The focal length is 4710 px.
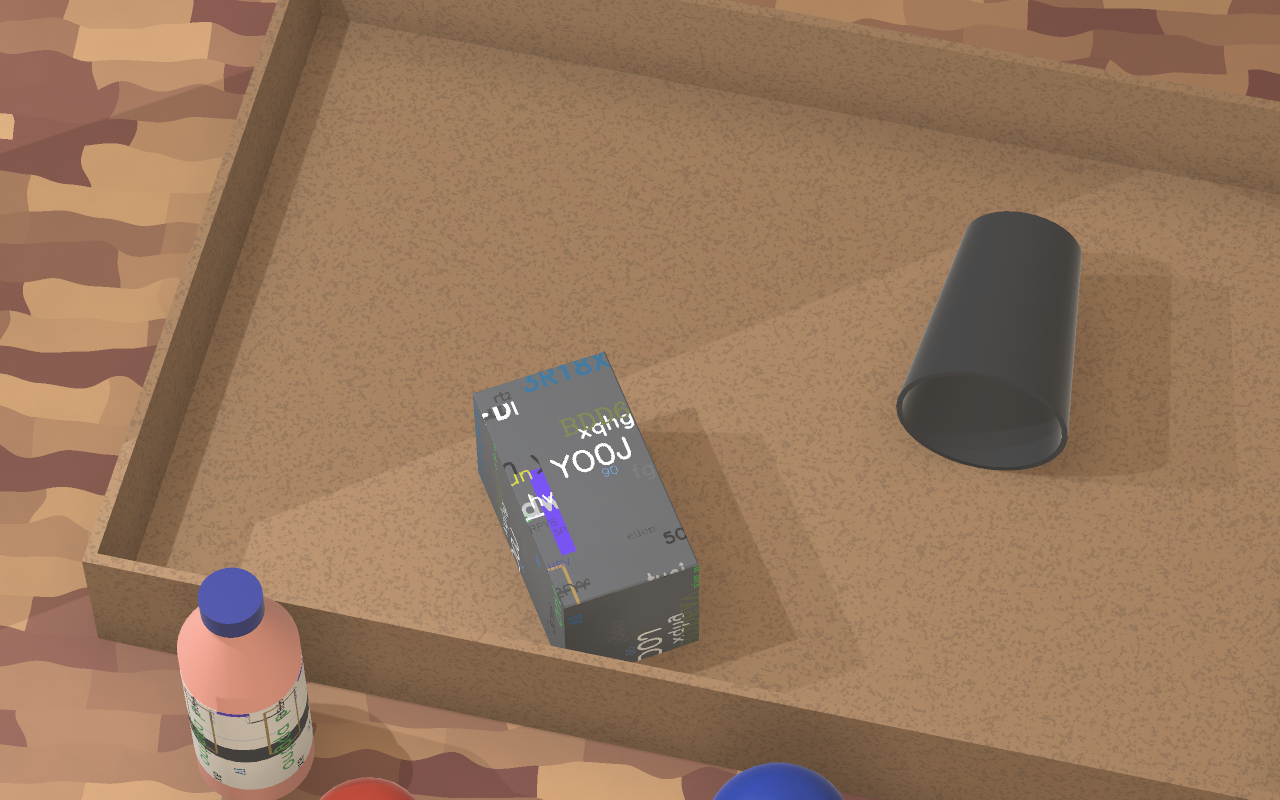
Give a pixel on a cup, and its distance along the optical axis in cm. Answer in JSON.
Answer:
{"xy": [999, 347], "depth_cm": 231.2}

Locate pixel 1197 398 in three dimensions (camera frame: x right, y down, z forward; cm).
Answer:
(28.4, -0.1, 239.5)

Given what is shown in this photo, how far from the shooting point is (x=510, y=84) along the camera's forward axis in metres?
2.50

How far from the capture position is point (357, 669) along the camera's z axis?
229.2cm

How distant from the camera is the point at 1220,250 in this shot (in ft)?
8.02

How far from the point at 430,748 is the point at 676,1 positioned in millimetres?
424

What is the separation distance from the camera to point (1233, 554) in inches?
92.35

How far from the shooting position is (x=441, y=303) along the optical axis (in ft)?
7.97

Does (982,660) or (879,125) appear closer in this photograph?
(982,660)

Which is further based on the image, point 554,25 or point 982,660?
point 554,25

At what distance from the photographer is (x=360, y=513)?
2363 millimetres

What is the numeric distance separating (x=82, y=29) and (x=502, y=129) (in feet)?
0.78

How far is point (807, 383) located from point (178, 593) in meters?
0.35

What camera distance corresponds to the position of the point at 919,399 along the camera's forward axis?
7.759 feet

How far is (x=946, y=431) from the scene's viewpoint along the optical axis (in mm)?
2375

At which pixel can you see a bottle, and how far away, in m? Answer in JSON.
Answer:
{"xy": [245, 690], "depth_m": 2.188}

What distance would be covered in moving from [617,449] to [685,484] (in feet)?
0.28

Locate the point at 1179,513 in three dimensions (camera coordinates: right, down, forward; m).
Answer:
(0.270, 0.057, 2.359)

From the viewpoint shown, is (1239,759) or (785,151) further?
(785,151)
